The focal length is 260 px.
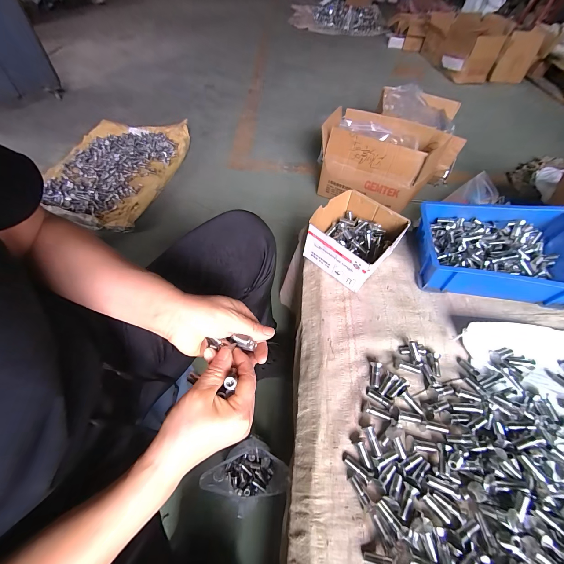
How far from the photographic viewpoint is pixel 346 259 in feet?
1.452

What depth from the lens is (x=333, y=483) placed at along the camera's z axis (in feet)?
1.044

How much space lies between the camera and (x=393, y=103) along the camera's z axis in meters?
1.216

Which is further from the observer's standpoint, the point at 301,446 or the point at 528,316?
the point at 528,316

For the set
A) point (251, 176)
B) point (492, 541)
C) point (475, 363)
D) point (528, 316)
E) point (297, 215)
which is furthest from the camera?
point (251, 176)

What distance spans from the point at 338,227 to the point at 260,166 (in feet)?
3.255

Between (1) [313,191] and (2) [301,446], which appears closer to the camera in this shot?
(2) [301,446]

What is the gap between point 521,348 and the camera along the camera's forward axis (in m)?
0.429

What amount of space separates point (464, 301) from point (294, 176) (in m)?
0.993

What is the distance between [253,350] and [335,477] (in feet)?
0.620

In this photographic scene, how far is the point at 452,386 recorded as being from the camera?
1.288 ft

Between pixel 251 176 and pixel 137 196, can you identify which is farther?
pixel 251 176

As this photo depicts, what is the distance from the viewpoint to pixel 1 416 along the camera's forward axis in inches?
6.69

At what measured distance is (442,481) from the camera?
0.320 metres

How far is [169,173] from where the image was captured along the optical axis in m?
1.194

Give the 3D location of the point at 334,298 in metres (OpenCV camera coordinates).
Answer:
(0.095, 0.029, 0.475)

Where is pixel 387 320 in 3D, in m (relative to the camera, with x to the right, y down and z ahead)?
(0.181, 0.065, 0.453)

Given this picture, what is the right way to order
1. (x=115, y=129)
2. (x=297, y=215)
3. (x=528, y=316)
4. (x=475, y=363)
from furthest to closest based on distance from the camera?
(x=115, y=129) > (x=297, y=215) > (x=528, y=316) > (x=475, y=363)

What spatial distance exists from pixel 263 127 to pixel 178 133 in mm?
449

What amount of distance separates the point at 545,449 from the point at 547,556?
10.7 cm

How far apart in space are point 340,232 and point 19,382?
1.567 ft

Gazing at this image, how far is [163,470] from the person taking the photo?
21.9cm

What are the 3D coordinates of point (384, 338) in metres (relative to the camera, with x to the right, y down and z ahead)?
(0.168, 0.093, 0.432)
